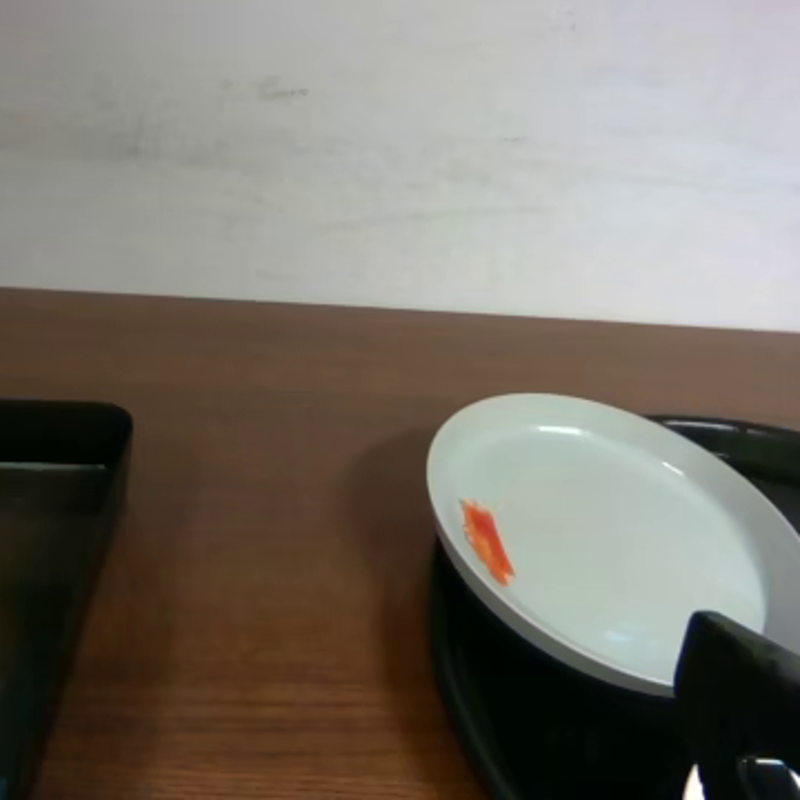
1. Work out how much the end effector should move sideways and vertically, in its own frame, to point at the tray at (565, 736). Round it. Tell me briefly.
The gripper should go 9cm to the right and 16cm down.
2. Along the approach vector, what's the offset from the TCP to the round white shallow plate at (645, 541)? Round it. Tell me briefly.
22cm along the approach axis.
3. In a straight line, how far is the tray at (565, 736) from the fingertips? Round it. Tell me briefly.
It's 22cm.
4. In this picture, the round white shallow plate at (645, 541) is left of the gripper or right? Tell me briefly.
For the round white shallow plate at (645, 541), it's right.
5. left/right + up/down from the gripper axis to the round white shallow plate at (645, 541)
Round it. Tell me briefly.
Move the gripper 16cm to the right and 15cm down.
